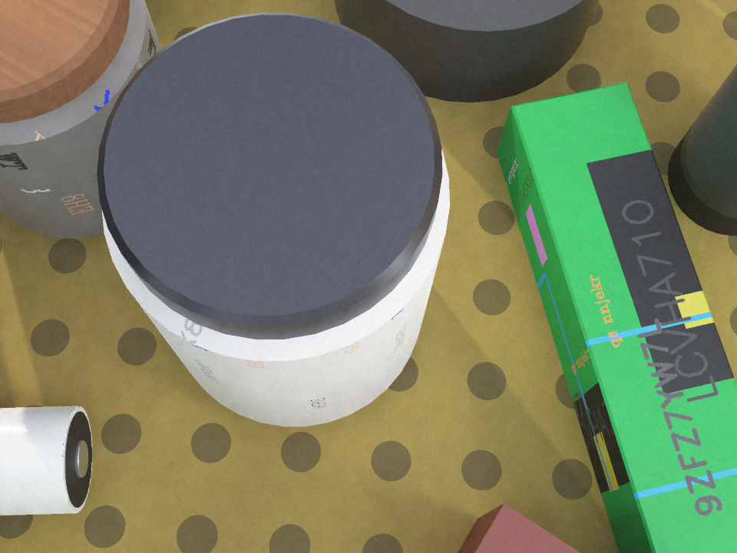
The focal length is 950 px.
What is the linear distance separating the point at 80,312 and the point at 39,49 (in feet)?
0.356

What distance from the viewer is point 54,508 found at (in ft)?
0.937

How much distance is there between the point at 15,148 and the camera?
264mm

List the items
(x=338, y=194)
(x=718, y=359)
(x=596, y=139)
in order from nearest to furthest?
(x=338, y=194), (x=718, y=359), (x=596, y=139)

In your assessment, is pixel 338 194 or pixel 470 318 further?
pixel 470 318

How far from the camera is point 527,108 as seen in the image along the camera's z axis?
1.035 ft

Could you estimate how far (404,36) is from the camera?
326mm

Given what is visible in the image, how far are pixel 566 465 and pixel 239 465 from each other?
0.356 ft

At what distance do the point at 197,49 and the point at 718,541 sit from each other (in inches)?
7.80

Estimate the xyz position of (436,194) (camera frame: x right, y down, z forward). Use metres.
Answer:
(0.015, -0.019, 0.216)

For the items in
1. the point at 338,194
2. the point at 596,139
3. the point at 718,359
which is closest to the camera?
the point at 338,194

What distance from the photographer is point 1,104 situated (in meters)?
0.246

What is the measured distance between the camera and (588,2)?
32.3 centimetres

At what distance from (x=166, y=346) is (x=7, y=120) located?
0.329 ft

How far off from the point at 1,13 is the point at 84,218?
0.082m

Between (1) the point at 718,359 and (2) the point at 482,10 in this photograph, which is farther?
(2) the point at 482,10

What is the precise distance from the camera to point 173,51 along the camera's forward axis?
0.225 meters

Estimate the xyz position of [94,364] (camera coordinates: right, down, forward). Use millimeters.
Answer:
(-93, 30, 323)

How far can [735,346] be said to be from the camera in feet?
1.078

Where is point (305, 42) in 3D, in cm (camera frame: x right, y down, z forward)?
(-1.5, -5.6, 22.6)

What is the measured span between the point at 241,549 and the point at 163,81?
0.157m

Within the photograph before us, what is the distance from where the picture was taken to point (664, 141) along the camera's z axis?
0.353 m
